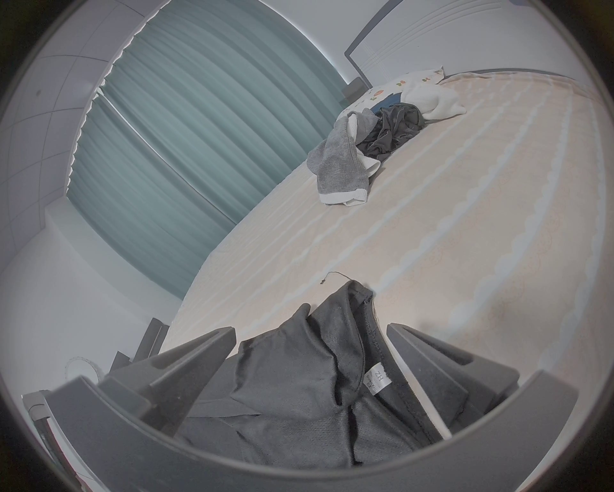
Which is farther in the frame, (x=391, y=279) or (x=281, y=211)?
(x=281, y=211)

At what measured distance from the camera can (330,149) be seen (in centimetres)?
31.8

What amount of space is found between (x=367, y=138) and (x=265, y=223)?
47.5cm

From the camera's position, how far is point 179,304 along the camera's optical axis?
2024mm

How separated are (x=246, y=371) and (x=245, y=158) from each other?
5.157 feet

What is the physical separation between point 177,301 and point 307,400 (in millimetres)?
2789

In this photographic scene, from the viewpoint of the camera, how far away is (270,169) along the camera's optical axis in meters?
1.429

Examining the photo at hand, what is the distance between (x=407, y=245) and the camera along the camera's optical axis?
16.9cm

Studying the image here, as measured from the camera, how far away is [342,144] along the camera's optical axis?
0.281 m

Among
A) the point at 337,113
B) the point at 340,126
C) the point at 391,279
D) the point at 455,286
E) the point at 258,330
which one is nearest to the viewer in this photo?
the point at 455,286

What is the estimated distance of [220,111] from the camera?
3.529 feet

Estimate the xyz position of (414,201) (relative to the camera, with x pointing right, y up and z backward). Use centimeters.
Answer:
(14.8, 6.2, -20.0)

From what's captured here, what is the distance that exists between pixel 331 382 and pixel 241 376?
0.143 metres

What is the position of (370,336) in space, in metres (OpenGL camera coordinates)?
(0.056, -0.079, -0.131)

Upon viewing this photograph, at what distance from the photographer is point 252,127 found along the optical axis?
1.204 metres

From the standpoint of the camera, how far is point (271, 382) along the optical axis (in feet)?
0.494

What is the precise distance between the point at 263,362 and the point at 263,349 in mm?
18

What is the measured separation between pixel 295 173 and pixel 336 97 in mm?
931

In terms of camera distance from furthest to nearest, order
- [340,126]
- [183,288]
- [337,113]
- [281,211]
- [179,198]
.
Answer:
[183,288] → [179,198] → [337,113] → [281,211] → [340,126]

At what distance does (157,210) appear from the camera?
1409 millimetres

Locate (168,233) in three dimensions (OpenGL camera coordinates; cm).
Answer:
(-159.1, 14.8, -156.9)

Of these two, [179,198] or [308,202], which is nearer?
[308,202]

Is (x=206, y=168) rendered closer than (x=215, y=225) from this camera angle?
Yes
